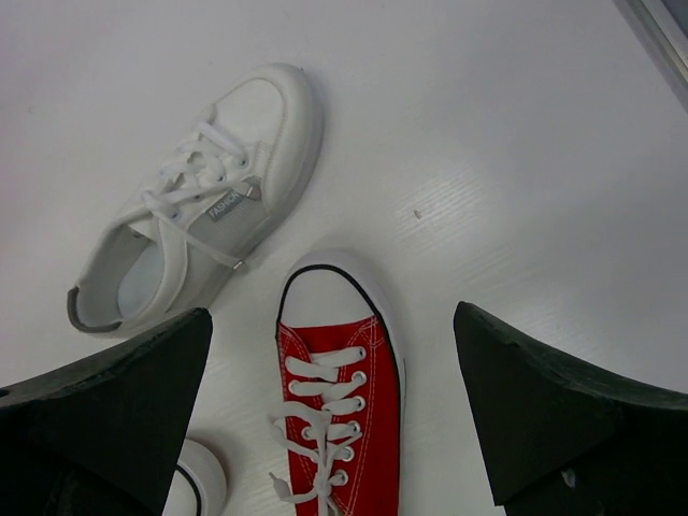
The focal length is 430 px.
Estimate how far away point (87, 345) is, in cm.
36.8
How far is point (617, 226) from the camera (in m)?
0.294
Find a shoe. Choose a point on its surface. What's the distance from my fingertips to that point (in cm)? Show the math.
Where the fingertips would meet: at (331, 316), depth: about 14.9 cm
Shoe: at (232, 182), depth: about 29.0 cm
Forward = object depth - fingertip depth = 29.0 - 14.9 = 14.1 cm
Right of the fingertips: about -7.2 cm
Down from the fingertips: about -7.3 cm
Straight-line distance = sqrt(forward^2 + right^2 + down^2) = sqrt(14.1^2 + (-7.2)^2 + (-7.3)^2) = 17.4 cm
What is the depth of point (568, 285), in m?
0.299
